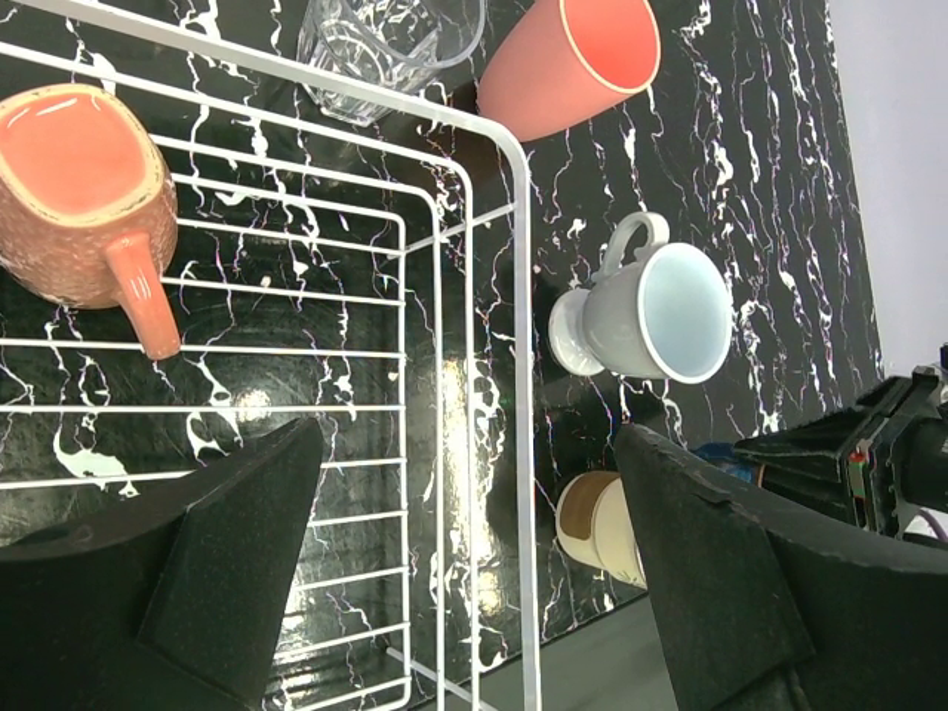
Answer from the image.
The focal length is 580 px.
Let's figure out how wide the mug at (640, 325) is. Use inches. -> 4 inches
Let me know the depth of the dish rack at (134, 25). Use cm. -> 19 centimeters
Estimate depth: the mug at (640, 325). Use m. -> 0.33 meters
